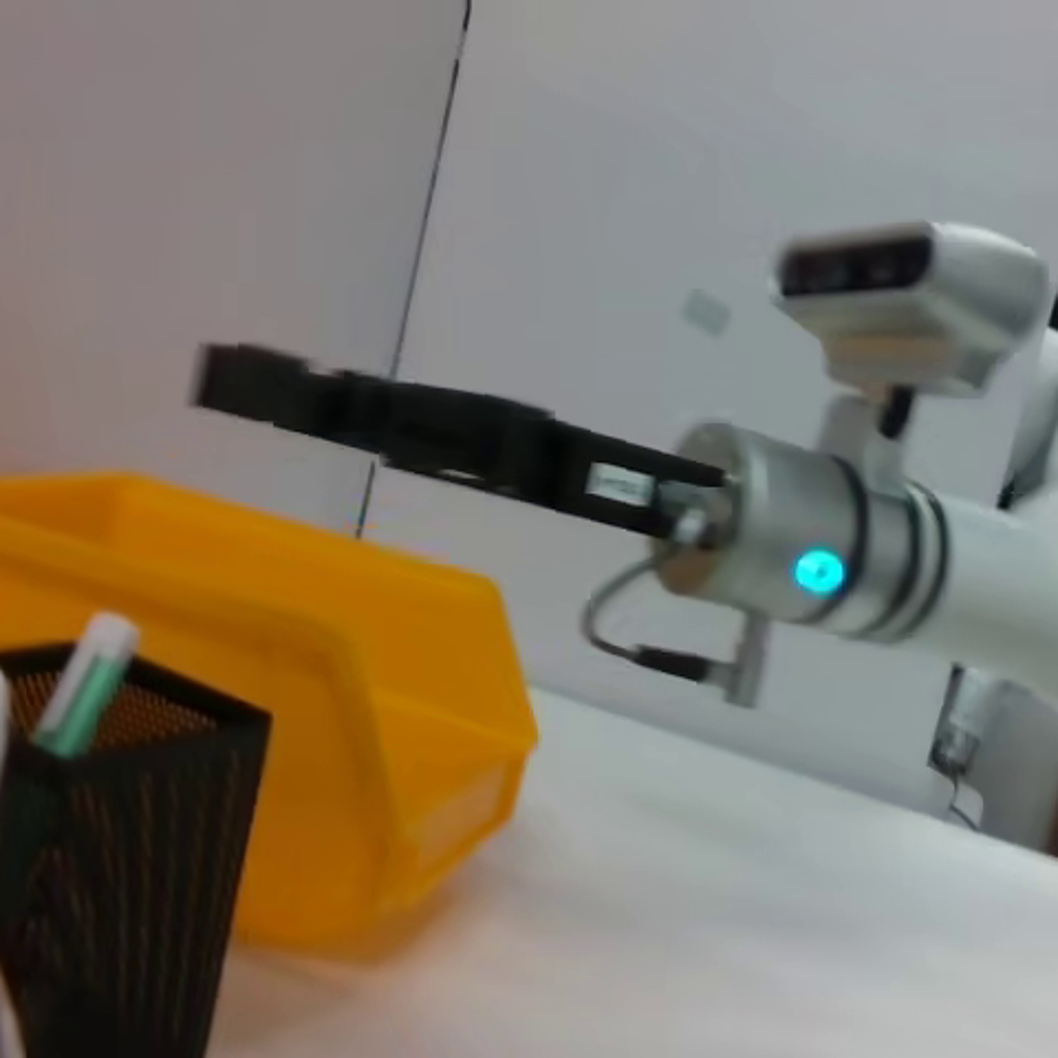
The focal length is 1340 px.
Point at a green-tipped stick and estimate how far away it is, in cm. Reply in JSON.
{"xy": [84, 673], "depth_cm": 36.8}
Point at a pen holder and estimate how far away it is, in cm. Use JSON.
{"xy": [111, 851], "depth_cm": 32.5}
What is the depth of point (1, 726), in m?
0.15
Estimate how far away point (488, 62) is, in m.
0.87
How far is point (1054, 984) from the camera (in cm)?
61.3
